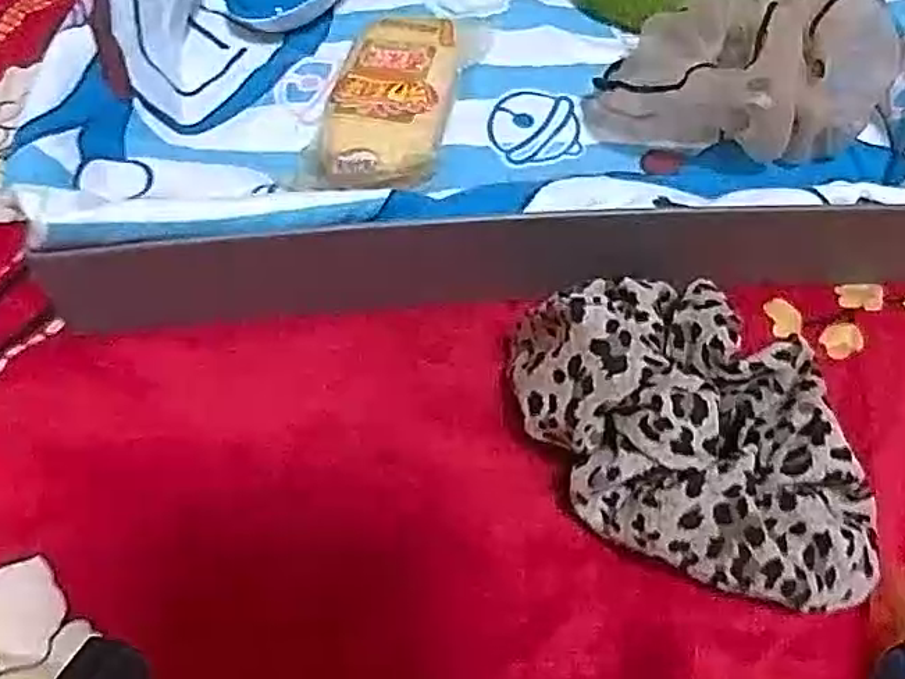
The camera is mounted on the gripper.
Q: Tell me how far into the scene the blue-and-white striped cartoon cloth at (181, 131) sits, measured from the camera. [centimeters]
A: 28.7 centimeters.
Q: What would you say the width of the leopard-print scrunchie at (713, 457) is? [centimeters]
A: 6.9 centimeters.
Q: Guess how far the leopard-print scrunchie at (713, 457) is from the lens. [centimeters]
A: 19.8 centimeters.
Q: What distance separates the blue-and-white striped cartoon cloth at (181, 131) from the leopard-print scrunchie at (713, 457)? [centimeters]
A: 22.1 centimeters.
